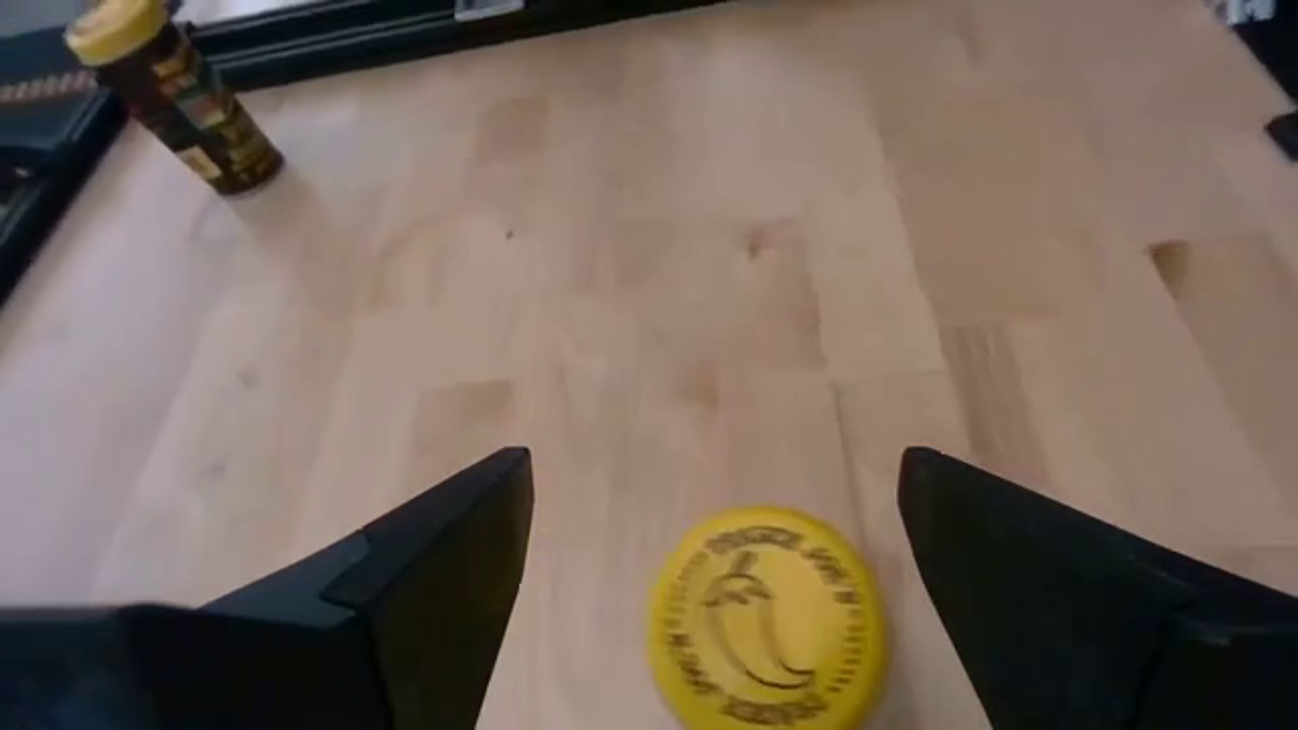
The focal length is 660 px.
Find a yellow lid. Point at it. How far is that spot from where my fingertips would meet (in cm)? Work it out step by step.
Where the fingertips would meet: pixel (715, 487), depth ≈ 11.0 cm
Yellow lid: pixel (767, 619), depth ≈ 12.7 cm
Ahead = object depth - fingertip depth = 12.7 - 11.0 = 1.7 cm
Right of the fingertips ≈ 1.2 cm
Down from the fingertips ≈ 2.9 cm
Distance = √(ahead² + right² + down²) = √(1.7² + 1.2² + 2.9²) = 3.6 cm
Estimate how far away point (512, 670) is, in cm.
23.6
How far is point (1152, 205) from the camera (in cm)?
29.2
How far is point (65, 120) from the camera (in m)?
0.475
